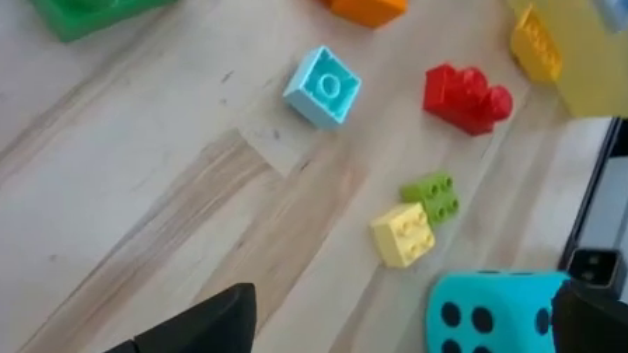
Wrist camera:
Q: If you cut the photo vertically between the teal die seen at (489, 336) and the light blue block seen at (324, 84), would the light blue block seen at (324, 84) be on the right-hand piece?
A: no
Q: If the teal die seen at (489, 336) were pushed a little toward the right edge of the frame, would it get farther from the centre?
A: yes
